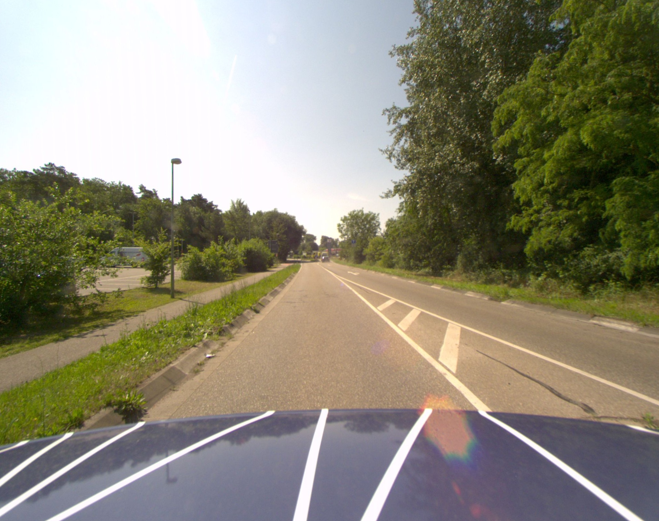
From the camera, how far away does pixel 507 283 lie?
1538 centimetres

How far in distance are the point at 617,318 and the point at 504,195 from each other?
12.5 metres

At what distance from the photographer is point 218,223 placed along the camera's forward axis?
6767cm

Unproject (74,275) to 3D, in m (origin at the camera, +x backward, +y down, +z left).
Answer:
(-9.44, 0.47, 7.94)

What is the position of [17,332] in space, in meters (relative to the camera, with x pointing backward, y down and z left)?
(-8.08, 1.93, 8.31)

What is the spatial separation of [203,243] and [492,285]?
64.5m

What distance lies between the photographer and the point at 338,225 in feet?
190

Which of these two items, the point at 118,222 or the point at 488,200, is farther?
the point at 488,200

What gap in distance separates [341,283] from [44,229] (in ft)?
42.9

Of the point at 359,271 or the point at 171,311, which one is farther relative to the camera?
the point at 359,271

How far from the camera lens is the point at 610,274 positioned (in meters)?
12.4

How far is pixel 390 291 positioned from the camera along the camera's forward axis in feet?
46.0

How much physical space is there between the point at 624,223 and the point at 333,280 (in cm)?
1451

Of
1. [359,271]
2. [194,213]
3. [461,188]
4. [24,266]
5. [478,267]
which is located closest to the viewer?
[24,266]

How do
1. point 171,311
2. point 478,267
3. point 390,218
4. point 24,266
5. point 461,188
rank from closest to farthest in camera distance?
point 24,266, point 171,311, point 461,188, point 478,267, point 390,218

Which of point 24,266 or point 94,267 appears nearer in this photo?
point 24,266

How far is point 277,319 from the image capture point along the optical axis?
8.31 metres

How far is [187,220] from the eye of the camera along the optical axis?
71003 mm

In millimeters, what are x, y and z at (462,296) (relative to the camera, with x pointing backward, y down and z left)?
(-12551, 1458, -5404)

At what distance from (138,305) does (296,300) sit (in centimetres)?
653

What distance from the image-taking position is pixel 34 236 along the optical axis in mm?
8750

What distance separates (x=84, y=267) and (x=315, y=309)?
8.57m

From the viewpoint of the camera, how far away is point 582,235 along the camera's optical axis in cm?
1427
